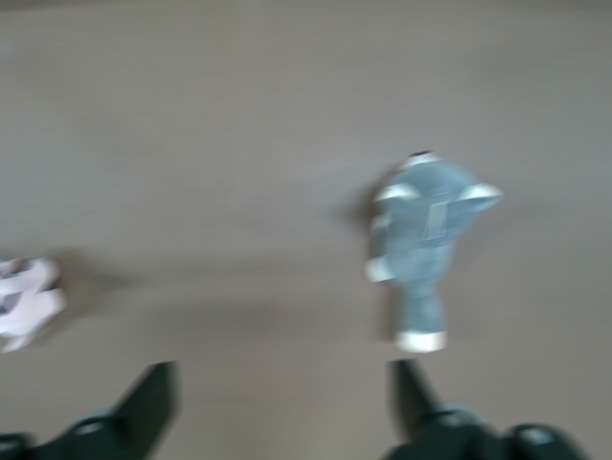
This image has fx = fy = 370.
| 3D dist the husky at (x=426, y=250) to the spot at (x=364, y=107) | 252 mm |
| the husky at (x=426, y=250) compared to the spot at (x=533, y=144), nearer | The husky at (x=426, y=250) |
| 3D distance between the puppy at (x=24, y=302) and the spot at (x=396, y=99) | 655 mm |
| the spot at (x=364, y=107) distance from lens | 595 mm |
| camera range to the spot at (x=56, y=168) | 607 mm |
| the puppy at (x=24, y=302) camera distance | 553 mm |
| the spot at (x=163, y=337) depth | 620 mm |
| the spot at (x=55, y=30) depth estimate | 594 mm |
